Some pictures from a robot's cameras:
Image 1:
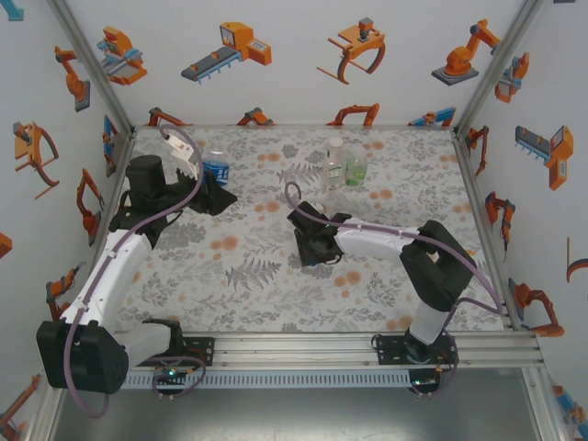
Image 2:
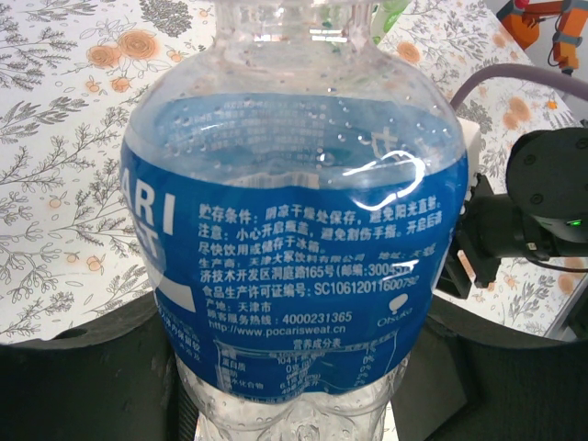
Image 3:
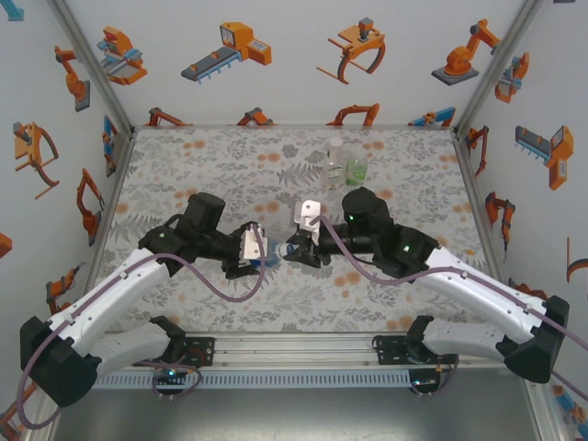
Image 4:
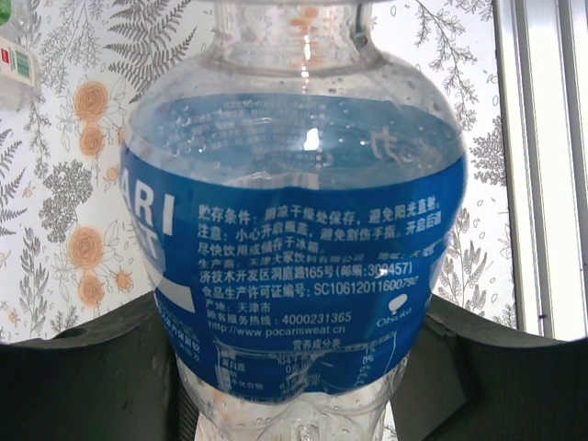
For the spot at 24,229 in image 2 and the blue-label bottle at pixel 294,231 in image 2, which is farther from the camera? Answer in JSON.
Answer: {"result": "spot at 24,229 in image 2"}
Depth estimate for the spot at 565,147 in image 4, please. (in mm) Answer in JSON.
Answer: {"result_mm": 266}
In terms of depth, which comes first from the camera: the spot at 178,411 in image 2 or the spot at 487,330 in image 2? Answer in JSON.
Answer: {"result": "spot at 487,330 in image 2"}
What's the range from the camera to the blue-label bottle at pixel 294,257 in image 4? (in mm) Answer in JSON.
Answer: {"result_mm": 50}
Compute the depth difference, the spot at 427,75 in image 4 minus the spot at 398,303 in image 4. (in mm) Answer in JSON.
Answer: {"result_mm": 231}
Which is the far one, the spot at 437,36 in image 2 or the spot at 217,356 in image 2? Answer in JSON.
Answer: {"result": "spot at 437,36 in image 2"}
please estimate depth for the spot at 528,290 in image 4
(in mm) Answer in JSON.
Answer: {"result_mm": 267}
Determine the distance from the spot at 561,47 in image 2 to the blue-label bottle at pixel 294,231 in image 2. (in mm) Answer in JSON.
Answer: {"result_mm": 866}
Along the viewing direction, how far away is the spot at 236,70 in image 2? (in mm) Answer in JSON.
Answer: {"result_mm": 68}
